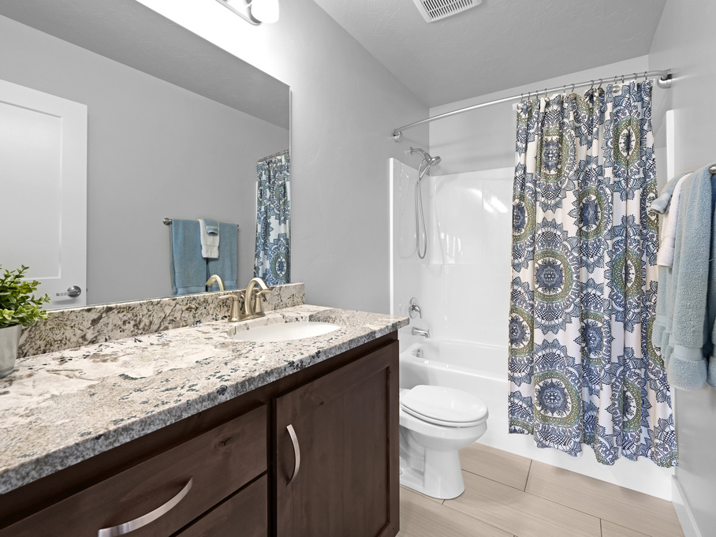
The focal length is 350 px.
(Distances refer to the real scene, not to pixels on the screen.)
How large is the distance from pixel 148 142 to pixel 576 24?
2205 mm

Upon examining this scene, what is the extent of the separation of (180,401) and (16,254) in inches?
26.3

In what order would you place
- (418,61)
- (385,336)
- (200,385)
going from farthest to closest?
(418,61)
(385,336)
(200,385)

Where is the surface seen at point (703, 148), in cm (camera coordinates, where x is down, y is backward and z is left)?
(-44, -126, -126)

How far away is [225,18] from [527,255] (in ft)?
5.94

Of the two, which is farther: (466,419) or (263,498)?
(466,419)

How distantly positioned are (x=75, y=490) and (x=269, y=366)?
363 millimetres

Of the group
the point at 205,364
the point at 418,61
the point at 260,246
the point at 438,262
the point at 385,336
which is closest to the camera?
the point at 205,364

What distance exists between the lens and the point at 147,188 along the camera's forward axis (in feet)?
3.68

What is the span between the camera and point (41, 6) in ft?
3.00

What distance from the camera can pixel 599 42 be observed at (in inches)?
80.5

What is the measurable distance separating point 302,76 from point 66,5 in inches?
37.0

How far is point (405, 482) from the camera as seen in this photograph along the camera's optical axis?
6.15ft

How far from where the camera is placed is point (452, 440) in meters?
1.66

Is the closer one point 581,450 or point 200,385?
point 200,385

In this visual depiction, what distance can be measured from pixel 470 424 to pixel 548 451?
0.78 m

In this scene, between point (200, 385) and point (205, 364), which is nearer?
point (200, 385)

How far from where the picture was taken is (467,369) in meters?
2.32

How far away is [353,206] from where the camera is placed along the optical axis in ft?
6.77

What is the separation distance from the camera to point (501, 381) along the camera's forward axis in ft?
7.03

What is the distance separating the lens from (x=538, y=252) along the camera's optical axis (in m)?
1.91

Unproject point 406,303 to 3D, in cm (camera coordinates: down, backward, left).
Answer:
(26, -263, -37)

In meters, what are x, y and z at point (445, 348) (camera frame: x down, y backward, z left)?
(0.65, -2.80, -0.70)
